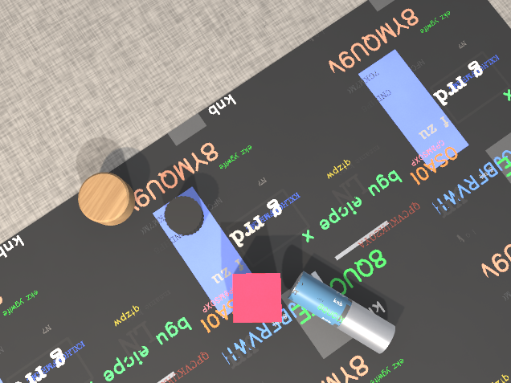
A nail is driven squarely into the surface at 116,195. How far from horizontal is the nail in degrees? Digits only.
90
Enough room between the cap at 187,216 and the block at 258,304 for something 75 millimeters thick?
no
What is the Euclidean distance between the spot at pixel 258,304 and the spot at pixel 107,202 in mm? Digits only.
119
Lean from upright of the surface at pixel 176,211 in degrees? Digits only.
90
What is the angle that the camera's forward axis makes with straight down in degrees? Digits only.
9
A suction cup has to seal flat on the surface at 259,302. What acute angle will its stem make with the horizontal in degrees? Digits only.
90
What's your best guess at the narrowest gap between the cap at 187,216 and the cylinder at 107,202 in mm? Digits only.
24
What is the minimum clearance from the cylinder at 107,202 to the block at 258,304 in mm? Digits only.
82
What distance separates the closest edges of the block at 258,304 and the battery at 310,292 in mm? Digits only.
6
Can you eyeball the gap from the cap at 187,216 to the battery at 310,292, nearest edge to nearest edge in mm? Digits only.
75
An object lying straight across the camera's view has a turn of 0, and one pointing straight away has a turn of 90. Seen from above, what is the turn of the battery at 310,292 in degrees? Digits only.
31
